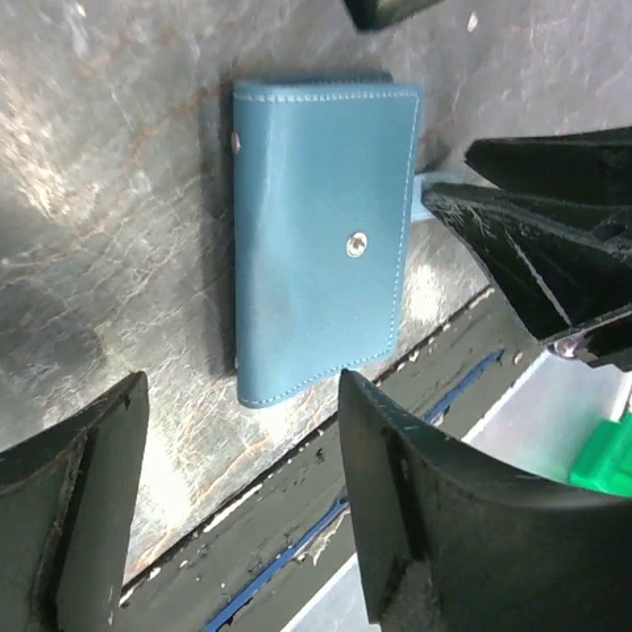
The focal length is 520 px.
- How far is it, along the gripper's heading, from the fingertips to the metal stud at pixel 356,244?
[A] 0.05m
[B] 0.03m
[C] 0.02m
[D] 0.09m
- [A]
- Does the ray from the fingers go within 0.02m of the metal stud at pixel 356,244?
[A] No
[B] Yes
- [A]
